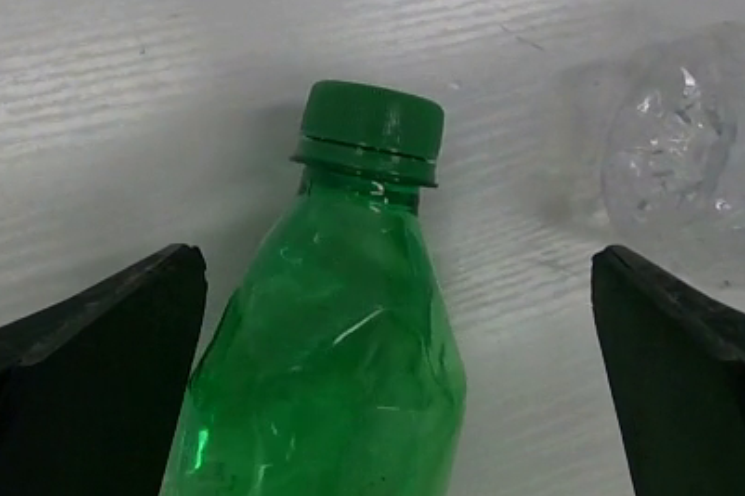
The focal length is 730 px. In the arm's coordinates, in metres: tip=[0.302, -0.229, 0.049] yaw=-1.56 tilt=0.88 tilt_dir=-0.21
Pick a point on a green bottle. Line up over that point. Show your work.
Green bottle: pixel (316, 443)
Going straight down, the gripper lands at: (398, 258)
Error right in the image ~ -0.019 m
Error up in the image ~ -0.029 m
Image right, in the arm's axes = (cos(yaw), sin(yaw)) = (cos(-1.56), sin(-1.56)) = (0.011, -1.000)
Image up, in the arm's axes = (-sin(yaw), cos(yaw)) = (1.000, 0.011)
Move = error right * image right + error up * image up = -0.019 * (0.011, -1.000) + (-0.029) * (1.000, 0.011) = (-0.029, 0.019) m
New position = tip + move = (0.302, -0.229) + (-0.029, 0.019) = (0.273, -0.210) m
Length of the move = sqrt((-0.029)**2 + 0.019**2) = 0.035 m
Lined up already (within 0.02 m)? 0.035 >= 0.02, so no
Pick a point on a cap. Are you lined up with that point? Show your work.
Cap: pixel (374, 130)
Going straight down, the gripper lands at: (398, 258)
Error right in the image ~ -0.006 m
Error up in the image ~ 0.026 m
Image right, in the arm's axes = (cos(yaw), sin(yaw)) = (cos(-1.56), sin(-1.56)) = (0.011, -1.000)
Image up, in the arm's axes = (-sin(yaw), cos(yaw)) = (1.000, 0.011)
Move = error right * image right + error up * image up = -0.006 * (0.011, -1.000) + 0.026 * (1.000, 0.011) = (0.026, 0.006) m
New position = tip + move = (0.302, -0.229) + (0.026, 0.006) = (0.328, -0.223) m
Length of the move = sqrt(0.026**2 + 0.006**2) = 0.027 m
Lined up (within 0.02 m)? 0.027 >= 0.02, so no
